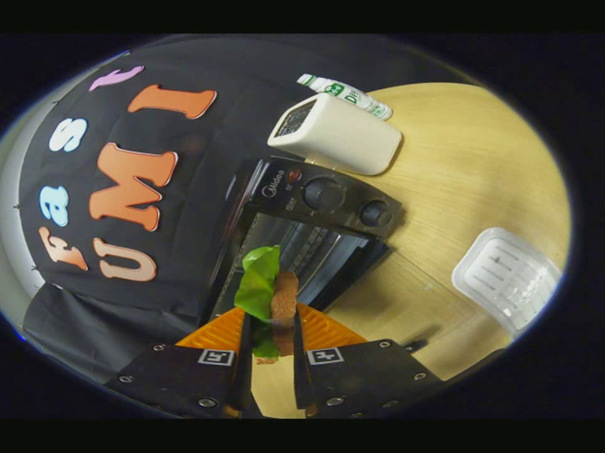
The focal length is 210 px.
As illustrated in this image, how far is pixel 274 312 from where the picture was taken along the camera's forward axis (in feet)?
0.383

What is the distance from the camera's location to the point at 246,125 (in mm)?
571

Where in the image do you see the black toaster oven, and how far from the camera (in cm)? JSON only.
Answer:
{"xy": [326, 201], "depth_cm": 19.4}

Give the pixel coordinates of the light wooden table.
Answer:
(467, 163)

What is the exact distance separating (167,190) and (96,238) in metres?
0.426

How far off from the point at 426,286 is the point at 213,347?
20.2cm

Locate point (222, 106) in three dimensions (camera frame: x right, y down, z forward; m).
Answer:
(-0.232, -0.447, 0.513)

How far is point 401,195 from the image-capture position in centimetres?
25.5

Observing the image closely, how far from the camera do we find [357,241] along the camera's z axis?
25.1cm

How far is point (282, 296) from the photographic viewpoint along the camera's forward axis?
0.128 meters

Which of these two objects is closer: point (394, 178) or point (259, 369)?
point (394, 178)

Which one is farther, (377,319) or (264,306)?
(377,319)

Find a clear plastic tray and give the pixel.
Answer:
(505,276)

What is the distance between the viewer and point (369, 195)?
0.214m

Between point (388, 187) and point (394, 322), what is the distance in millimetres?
206

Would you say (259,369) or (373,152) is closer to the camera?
(373,152)

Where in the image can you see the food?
(268,289)

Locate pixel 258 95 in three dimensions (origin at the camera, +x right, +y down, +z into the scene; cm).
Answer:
(-12.1, -49.5, 53.3)

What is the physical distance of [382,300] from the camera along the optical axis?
223mm

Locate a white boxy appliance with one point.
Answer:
(341, 135)

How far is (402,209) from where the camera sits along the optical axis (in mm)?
248

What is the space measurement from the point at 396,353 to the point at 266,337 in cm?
8.4
